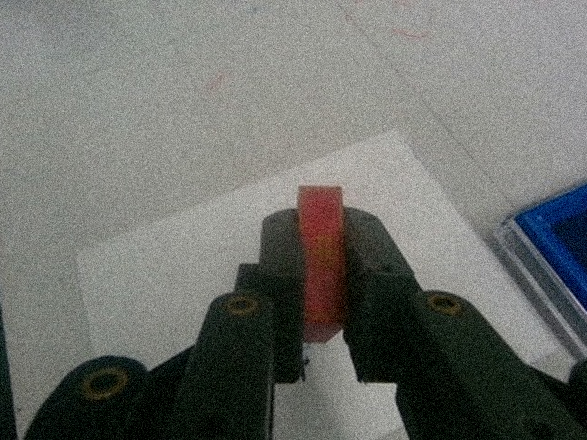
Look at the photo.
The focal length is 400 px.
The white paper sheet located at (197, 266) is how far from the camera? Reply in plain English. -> From the viewpoint of this photo, the white paper sheet located at (197, 266) is 15.6cm away.
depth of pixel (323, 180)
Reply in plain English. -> In camera coordinates, pixel (323, 180) has a depth of 17.1cm.
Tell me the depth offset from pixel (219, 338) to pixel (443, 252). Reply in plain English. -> Pixel (443, 252) sits deeper in the scene than pixel (219, 338), by 9.2cm.
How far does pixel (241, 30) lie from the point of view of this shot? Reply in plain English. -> In camera coordinates, pixel (241, 30) has a depth of 21.6cm.
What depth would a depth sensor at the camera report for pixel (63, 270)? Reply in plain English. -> Along the camera's viewing axis, pixel (63, 270) is 15.8cm out.
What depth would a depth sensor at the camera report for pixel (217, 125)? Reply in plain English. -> The z-distance from the camera to pixel (217, 125) is 18.7cm.
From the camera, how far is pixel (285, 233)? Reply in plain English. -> Pixel (285, 233) lies at roughly 9.5cm from the camera.
